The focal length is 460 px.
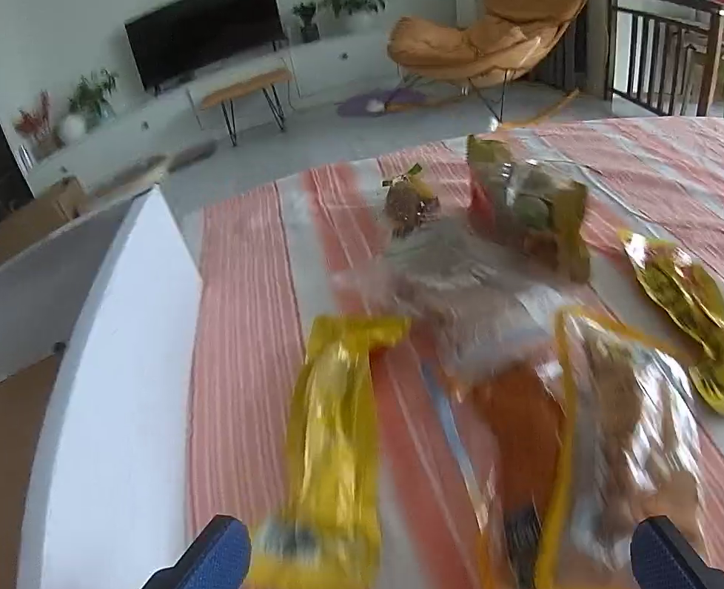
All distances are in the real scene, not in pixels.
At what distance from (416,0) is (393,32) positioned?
85.6cm

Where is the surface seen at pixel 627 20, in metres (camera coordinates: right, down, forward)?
(1.191, -1.456, 1.692)

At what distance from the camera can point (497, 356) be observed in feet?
0.74

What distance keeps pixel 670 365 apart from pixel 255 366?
247 mm

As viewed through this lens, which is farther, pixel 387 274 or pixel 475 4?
pixel 475 4

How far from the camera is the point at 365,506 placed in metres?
0.18

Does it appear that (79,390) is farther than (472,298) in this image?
No

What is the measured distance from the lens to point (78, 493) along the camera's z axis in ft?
0.46

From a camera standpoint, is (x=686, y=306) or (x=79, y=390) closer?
(x=79, y=390)

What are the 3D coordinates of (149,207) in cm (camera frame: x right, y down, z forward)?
(-15.1, -6.7, 29.7)

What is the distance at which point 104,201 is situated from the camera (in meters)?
2.19

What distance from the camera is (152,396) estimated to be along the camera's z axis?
0.750 ft

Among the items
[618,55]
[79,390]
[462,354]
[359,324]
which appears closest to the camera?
[79,390]

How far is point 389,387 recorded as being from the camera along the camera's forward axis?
25.1 centimetres

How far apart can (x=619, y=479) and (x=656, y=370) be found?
68mm

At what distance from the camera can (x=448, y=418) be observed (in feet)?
0.74

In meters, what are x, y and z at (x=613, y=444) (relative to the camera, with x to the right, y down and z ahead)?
(0.104, 0.060, 0.161)

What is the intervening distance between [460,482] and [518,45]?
5.590ft

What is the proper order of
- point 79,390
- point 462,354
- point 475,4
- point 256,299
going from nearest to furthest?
point 79,390 → point 462,354 → point 256,299 → point 475,4

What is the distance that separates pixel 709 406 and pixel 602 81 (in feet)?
7.95

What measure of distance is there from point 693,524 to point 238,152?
2.42 m

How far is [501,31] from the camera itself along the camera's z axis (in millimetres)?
1530

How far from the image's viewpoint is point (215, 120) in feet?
7.99
